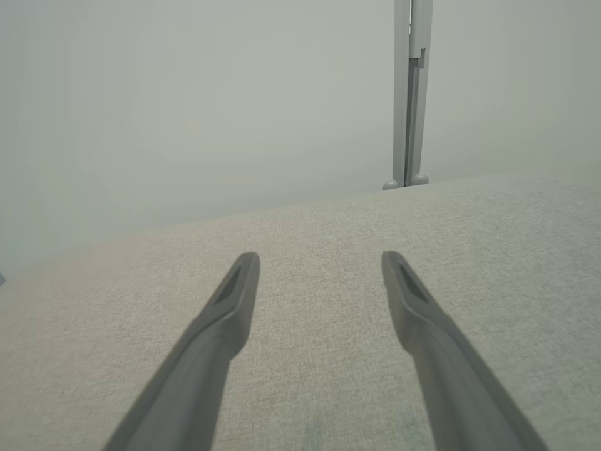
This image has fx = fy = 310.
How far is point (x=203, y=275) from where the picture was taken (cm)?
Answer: 27.7 cm
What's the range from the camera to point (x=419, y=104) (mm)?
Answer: 634 mm
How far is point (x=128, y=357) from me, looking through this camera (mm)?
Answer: 208 mm
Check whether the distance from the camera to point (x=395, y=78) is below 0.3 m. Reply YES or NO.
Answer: NO
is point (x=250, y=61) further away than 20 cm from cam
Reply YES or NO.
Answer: YES
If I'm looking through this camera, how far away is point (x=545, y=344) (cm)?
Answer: 15.9 cm
